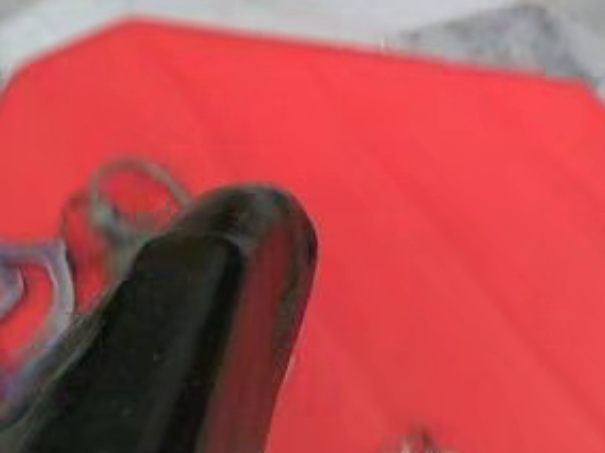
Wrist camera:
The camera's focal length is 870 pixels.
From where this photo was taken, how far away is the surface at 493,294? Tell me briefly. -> 0.281 m, roughly.
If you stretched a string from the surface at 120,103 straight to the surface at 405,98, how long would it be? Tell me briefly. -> The distance is about 0.113 m.
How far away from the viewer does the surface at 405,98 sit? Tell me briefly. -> About 0.330 m.
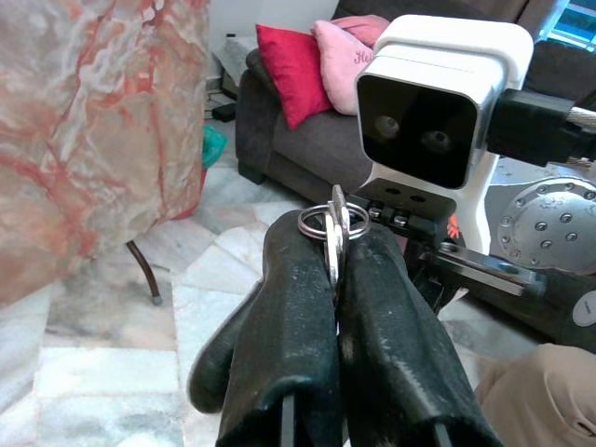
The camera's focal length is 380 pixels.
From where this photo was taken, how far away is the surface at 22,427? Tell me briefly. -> 0.776 m, roughly.
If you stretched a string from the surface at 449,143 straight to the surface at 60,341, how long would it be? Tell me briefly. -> The distance is about 1.067 m.
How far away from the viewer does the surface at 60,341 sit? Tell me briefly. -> About 0.919 m.
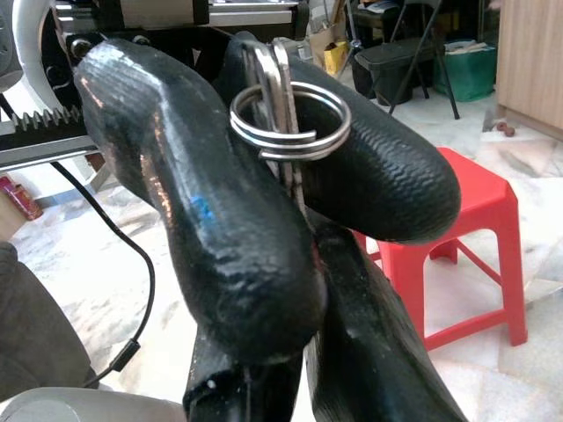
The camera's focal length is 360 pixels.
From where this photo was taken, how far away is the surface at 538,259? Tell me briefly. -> 0.995 m, roughly.
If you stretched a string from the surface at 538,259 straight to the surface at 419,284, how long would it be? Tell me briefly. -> The distance is about 0.550 m.
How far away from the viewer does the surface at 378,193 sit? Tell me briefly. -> About 0.062 m.
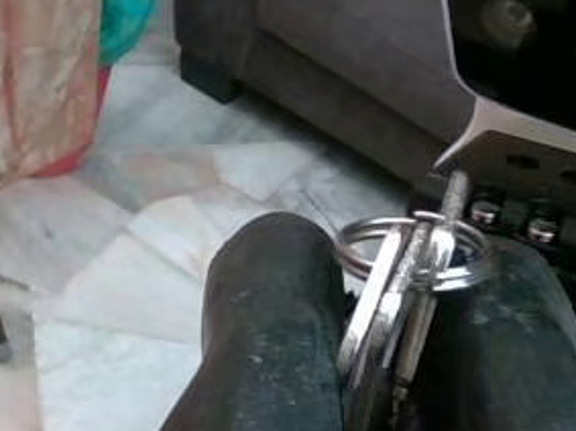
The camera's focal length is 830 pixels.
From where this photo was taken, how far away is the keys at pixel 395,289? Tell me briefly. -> 0.083 m, roughly.
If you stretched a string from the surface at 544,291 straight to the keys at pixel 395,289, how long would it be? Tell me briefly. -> The distance is about 0.015 m.
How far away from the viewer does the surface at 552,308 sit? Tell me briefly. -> About 0.079 m.
